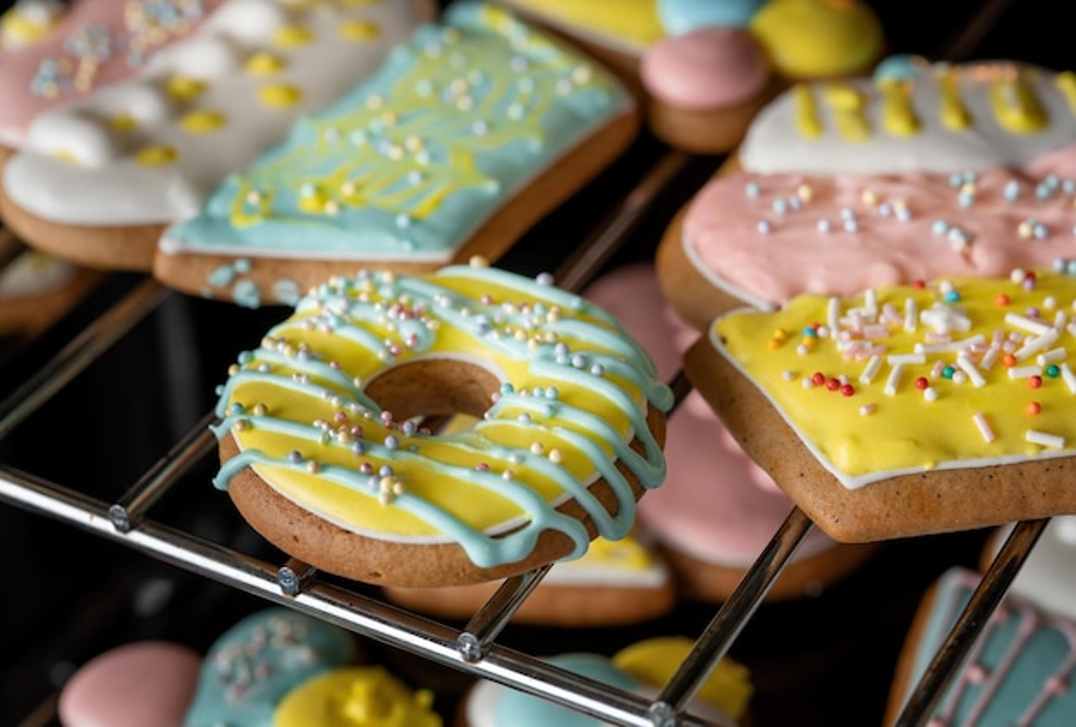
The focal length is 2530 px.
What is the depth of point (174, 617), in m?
0.51
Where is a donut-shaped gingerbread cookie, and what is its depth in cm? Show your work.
Position in the image: (415, 478)
Opposite edges: (222, 437), (662, 416)
Apparent size = √((662 − 222)² + (437 − 416)²) = 441 px
Real size ≈ 6.1 cm
Distance = focal length × real size / apparent size = 2530 × 6.1 / 441 = 35.0 cm
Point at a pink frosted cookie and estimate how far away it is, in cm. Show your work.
Position in the image: (712, 473)
Opposite edges: (609, 274), (774, 597)
Apparent size = √((774 − 609)² + (597 − 274)²) = 363 px
Real size ≈ 6.4 cm
Distance = focal length × real size / apparent size = 2530 × 6.4 / 363 = 44.6 cm
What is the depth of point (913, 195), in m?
0.40
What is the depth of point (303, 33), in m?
0.45
